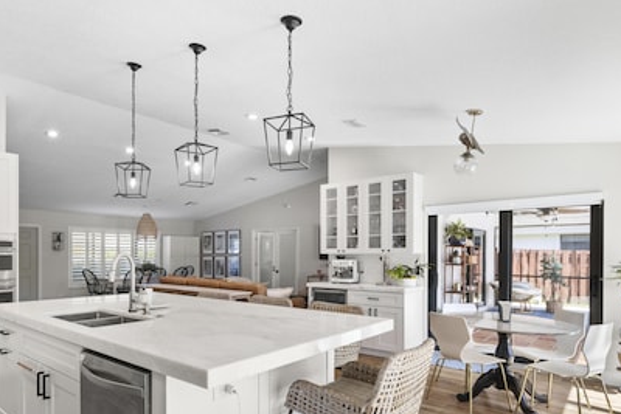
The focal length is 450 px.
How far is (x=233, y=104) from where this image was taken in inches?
182

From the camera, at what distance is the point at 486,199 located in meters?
5.65

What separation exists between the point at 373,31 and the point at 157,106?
282cm

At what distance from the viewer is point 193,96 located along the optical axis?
447 centimetres

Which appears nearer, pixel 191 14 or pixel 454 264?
pixel 191 14

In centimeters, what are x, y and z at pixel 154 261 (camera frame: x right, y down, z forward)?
(-410, 142, 1128)

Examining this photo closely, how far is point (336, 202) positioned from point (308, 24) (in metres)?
3.85

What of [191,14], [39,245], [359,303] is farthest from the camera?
[39,245]

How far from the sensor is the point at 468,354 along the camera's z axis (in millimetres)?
3831

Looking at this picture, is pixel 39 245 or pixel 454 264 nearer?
pixel 454 264

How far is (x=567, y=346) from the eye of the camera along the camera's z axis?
4.07 meters

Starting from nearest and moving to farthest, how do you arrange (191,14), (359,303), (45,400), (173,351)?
(173,351), (45,400), (191,14), (359,303)

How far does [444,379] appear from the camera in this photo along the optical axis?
15.2ft

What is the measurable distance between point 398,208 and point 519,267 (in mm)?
1513

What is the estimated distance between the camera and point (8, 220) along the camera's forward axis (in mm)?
4100

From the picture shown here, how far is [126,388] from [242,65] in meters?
2.66

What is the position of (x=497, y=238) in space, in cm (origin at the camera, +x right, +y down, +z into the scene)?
(213, 40, 566)

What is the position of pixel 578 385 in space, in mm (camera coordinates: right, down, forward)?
(1910, 1314, 3496)

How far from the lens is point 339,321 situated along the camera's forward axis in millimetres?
2330

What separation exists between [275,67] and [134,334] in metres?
2.43

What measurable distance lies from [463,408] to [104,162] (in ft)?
20.8

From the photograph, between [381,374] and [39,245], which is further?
[39,245]

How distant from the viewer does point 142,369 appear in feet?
5.26
